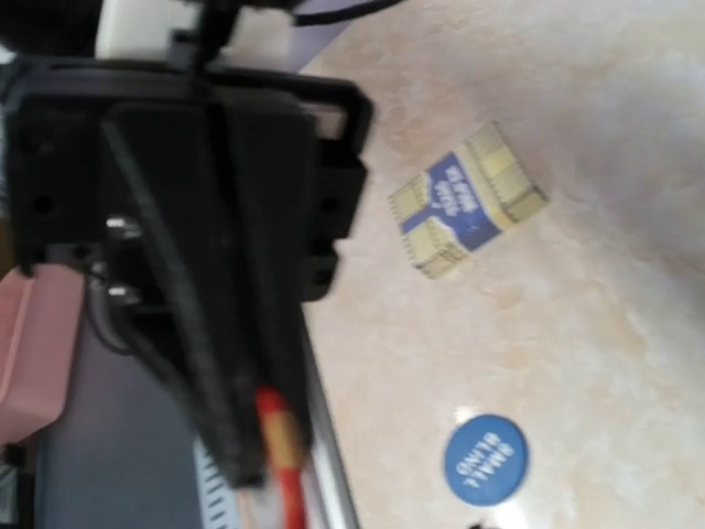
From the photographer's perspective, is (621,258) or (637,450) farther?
(621,258)

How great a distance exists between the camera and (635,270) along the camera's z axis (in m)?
0.271

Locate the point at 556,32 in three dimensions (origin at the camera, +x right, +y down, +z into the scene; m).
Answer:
(0.151, -0.167, 0.373)

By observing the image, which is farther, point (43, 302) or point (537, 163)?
point (43, 302)

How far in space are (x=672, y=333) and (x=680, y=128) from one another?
119mm

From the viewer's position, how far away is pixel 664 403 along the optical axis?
235 mm

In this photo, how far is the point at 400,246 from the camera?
0.391 meters

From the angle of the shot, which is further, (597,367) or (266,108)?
(597,367)

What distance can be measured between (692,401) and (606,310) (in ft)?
0.212

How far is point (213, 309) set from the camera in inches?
3.91

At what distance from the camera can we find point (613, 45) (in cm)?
33.6

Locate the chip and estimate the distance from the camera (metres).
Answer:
[282,454], 0.089 metres

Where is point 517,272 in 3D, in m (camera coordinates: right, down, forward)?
(0.099, 0.005, 0.319)

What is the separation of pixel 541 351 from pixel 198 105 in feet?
0.758

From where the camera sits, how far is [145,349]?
0.128 m

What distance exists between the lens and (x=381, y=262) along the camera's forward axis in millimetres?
396

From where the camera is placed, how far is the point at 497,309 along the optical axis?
0.318 metres

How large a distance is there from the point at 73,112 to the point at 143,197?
0.032m
